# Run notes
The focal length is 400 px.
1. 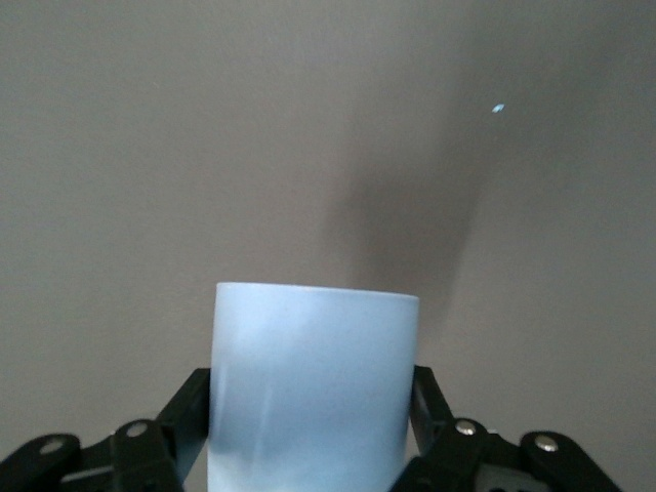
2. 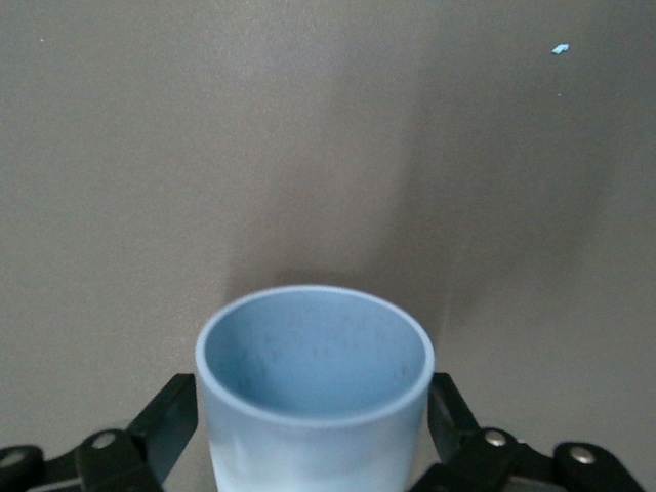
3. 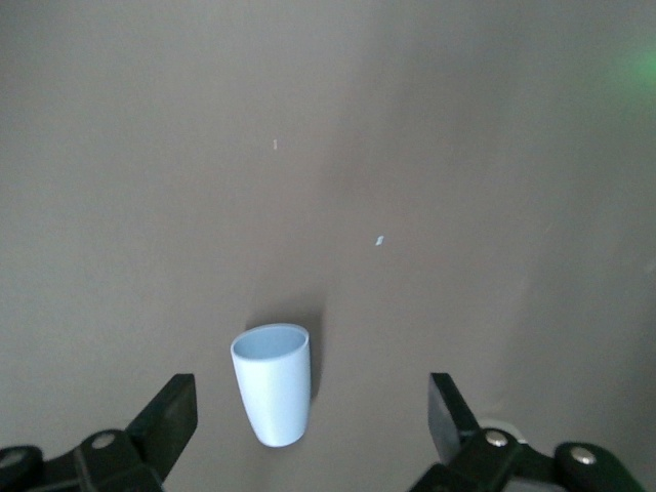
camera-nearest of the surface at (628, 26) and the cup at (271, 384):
the cup at (271, 384)
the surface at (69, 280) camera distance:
39 cm
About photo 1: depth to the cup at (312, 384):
11 cm
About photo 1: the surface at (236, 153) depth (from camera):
27 cm
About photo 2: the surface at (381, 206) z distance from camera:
18 cm
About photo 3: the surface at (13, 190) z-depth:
37 cm
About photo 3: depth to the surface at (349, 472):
48 cm
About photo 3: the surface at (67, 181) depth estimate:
38 cm
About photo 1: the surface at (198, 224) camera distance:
28 cm
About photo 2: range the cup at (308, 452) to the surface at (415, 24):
18 cm
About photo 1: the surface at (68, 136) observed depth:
27 cm
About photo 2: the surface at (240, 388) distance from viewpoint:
16 cm
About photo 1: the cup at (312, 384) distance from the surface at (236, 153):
20 cm
